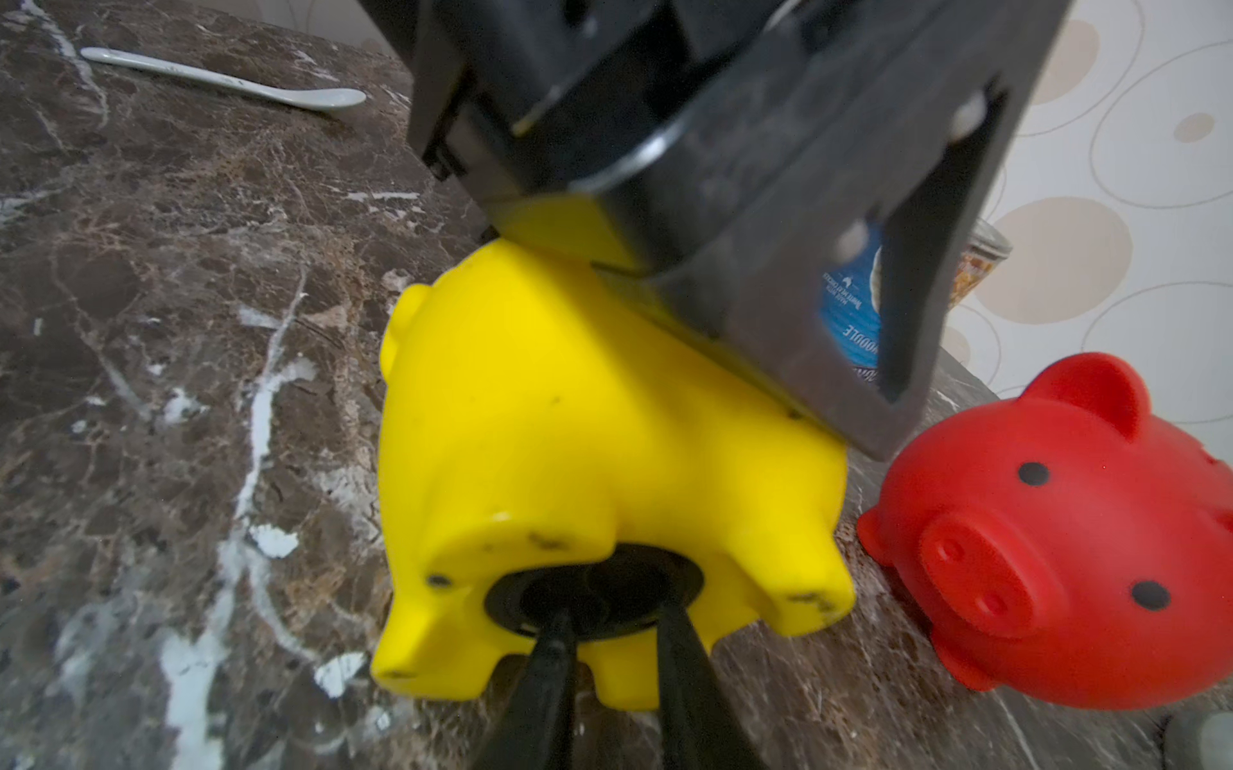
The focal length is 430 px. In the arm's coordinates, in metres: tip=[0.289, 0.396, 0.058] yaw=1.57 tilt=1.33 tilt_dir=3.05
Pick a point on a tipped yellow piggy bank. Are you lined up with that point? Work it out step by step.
Tipped yellow piggy bank: pixel (567, 427)
Spot straight below the gripper: (616, 628)
Error right in the image: about -0.025 m
Error up in the image: about 0.009 m
Image right, in the arm's axes = (cos(yaw), sin(yaw)) = (cos(1.57), sin(1.57)) = (0.001, 1.000)
Image up, in the arm's axes = (-sin(yaw), cos(yaw)) = (-1.000, 0.001)
Move = error right * image right + error up * image up = -0.025 * (0.001, 1.000) + 0.009 * (-1.000, 0.001) = (-0.009, -0.025) m
Goal = tip + move = (0.289, 0.396) + (-0.009, -0.025) = (0.280, 0.371) m
Distance to move = sqrt((-0.009)^2 + (-0.025)^2) = 0.027 m
Lined up (within 0.02 m)? 0.027 >= 0.02, so no
